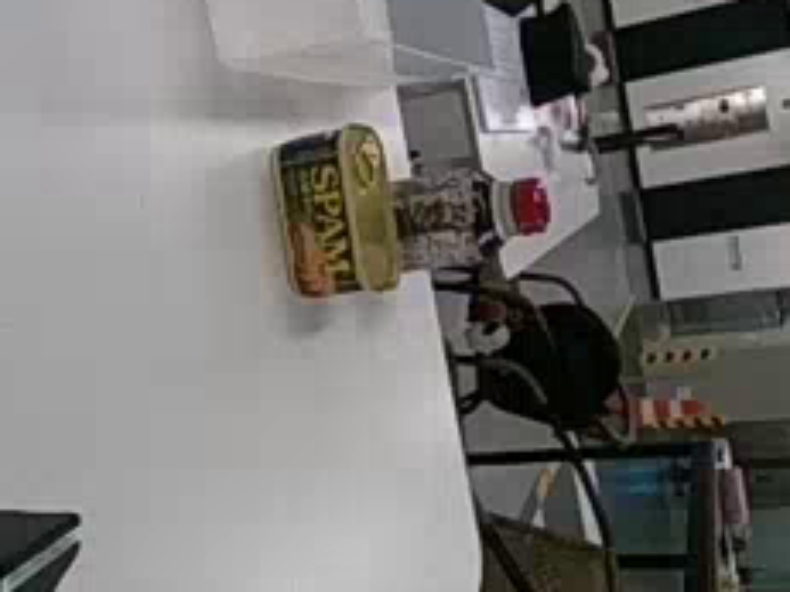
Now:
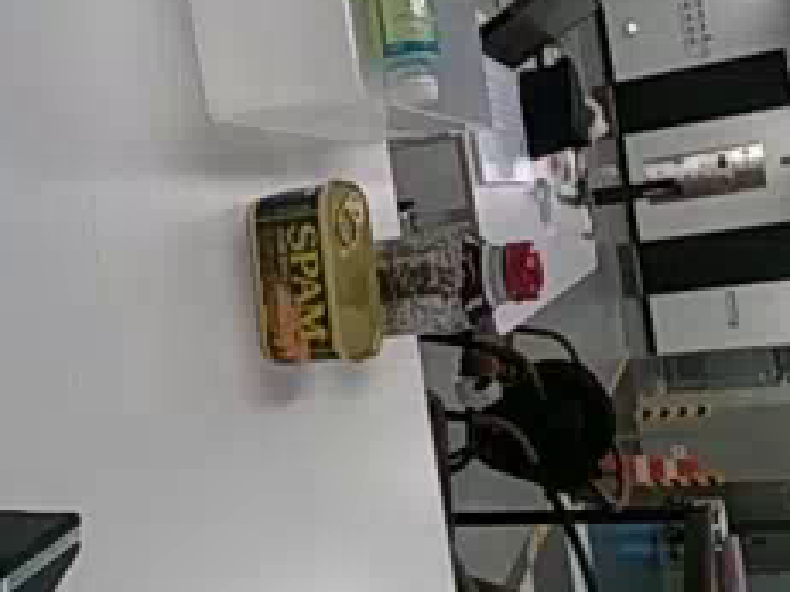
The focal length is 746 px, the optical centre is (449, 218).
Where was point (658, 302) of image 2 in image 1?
[661, 248]
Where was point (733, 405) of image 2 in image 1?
[736, 347]
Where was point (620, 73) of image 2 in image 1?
[620, 18]
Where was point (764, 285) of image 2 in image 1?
[766, 229]
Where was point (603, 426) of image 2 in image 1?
[609, 366]
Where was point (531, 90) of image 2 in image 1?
[531, 37]
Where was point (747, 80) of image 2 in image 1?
[748, 22]
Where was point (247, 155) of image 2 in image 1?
[267, 102]
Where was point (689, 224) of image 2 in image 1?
[691, 169]
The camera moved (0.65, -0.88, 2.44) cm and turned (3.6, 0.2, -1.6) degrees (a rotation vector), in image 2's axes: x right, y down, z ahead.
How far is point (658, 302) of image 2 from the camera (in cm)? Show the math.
Match in image 1: (661, 248)
Lens distortion: small
Without the rotation = (661, 248) rotated by (-3.6, -0.2, 1.6) degrees = (658, 301)
Disparity in y = 301 - 302 = -1 px, too small to triangulate
Depth by eye ~ 787.4 cm
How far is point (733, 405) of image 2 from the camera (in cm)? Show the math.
Match in image 1: (736, 347)
Lens distortion: small
Without the rotation = (736, 347) rotated by (-3.6, -0.2, 1.6) degrees = (732, 404)
Disparity in x = 732 - 733 = -1 px, too small to triangulate
Depth by eye ~ 716.8 cm
